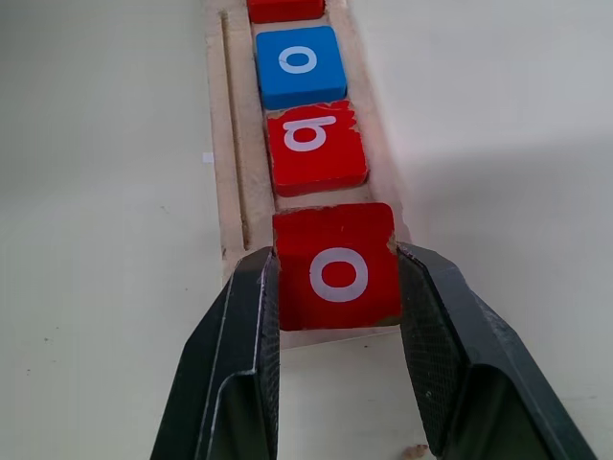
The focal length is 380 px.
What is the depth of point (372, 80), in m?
0.152
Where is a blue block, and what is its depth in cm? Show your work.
Position in the image: (301, 72)
Edge pixels: (259, 72), (341, 61)
Apparent size = √((341 − 259)² + (72 − 61)²) = 83 px
Real size ≈ 3.1 cm
Depth = focal length × real size / apparent size = 380 × 3.1 / 83 = 14.2 cm
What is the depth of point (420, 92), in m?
0.150
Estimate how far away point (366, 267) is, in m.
0.098
